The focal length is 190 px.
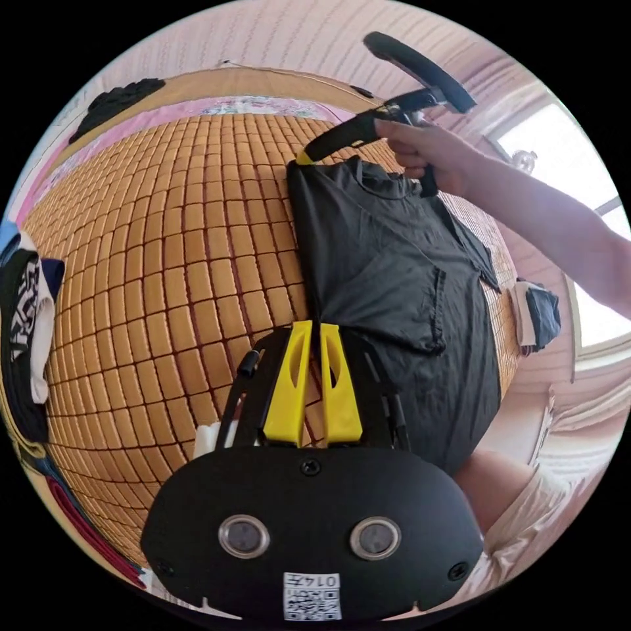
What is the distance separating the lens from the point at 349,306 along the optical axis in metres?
0.222

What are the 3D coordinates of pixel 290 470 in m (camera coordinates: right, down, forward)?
(-0.008, 0.044, 0.044)

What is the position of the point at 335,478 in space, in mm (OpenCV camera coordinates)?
(5, 45, 42)

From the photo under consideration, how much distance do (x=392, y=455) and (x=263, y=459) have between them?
41 mm

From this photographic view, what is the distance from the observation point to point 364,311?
0.226m

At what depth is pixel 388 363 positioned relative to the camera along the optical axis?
0.735ft

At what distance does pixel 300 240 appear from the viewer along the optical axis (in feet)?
0.703

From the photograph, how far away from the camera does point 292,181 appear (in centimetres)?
22.5

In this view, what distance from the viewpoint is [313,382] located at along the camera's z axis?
0.182 m

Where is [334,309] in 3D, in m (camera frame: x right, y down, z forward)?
(0.020, -0.014, 0.215)

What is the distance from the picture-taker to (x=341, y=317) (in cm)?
21.6

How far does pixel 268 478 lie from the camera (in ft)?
0.135

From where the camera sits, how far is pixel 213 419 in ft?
0.467
